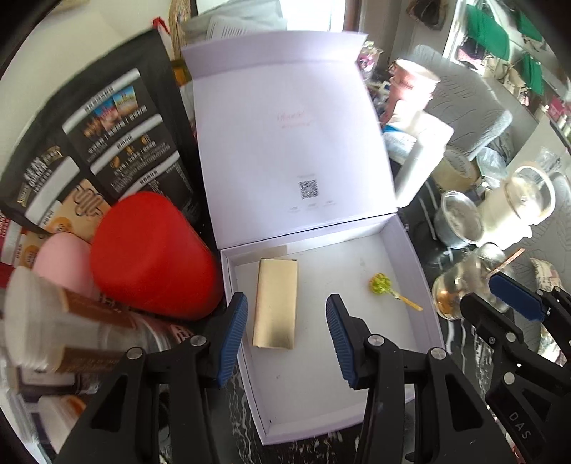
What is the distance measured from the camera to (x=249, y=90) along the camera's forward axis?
215mm

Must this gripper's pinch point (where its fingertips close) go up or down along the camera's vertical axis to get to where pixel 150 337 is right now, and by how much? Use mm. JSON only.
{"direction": "down", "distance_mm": 46}

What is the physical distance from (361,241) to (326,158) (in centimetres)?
13.0

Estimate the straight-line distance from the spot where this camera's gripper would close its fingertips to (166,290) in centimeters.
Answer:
9.8

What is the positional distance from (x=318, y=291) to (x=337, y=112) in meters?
0.224

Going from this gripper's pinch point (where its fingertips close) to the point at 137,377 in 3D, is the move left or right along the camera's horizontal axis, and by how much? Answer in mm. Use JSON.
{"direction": "left", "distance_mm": 50}

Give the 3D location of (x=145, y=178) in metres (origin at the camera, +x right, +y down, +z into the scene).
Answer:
(-0.145, -0.066, 0.189)

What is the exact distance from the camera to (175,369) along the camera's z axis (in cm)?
5.9

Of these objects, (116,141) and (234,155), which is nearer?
(116,141)

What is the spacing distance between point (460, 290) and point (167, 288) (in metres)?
0.305

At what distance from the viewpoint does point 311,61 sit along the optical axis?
215 millimetres

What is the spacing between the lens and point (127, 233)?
0.142m

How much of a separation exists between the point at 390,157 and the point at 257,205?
30.1cm

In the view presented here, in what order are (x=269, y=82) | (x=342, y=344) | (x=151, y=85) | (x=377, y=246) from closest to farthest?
(x=342, y=344), (x=151, y=85), (x=269, y=82), (x=377, y=246)

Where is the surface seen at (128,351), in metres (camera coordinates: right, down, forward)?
(-0.063, 0.044, 0.063)

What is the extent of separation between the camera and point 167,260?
147 mm

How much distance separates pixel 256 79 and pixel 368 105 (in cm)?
14.5

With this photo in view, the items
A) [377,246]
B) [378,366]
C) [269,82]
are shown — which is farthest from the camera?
[377,246]

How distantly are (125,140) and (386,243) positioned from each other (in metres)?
0.340

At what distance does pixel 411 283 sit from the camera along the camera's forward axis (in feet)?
0.792

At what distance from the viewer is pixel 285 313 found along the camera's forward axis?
0.223m

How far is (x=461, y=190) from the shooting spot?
322mm

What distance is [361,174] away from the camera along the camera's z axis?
0.240 m

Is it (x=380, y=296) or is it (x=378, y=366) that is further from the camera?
(x=380, y=296)

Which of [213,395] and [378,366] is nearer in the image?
[378,366]

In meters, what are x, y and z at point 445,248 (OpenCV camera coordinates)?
(0.270, 0.011, 0.294)

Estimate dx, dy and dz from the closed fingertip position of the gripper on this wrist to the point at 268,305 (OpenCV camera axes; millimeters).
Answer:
(-17, 34, 95)
